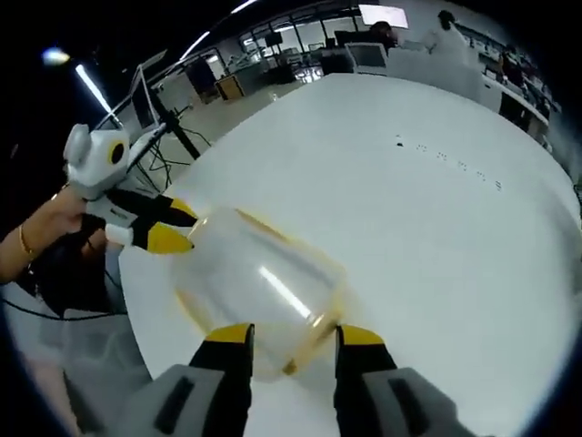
> Need depth of point (363, 185) from the camera. A rough figure will do. Use a full sentence.
From where the picture was taken, point (363, 185) is about 256 mm away.
> Which is farther from the spot the photo was taken from, the container located at (260, 287) or point (392, 157)? Use a full sentence.
Between the container located at (260, 287) and point (392, 157), the object deeper in the scene is point (392, 157).
> Compute the depth of the round white table located at (436, 209) in camera coordinates. A rough figure will do. Use a full sentence.
From where the picture was taken, the round white table located at (436, 209) is about 199 mm away.
> Check whether point (175, 106) lies at a greater depth than point (446, 208). Write 1 for yes and 0 for no.
1
> The container located at (260, 287) to the round white table located at (436, 209), how far? A rough figure will do. Use a full sentence.
Measured in 3D, the distance from the container located at (260, 287) to the round white table located at (436, 209) is 249 mm.
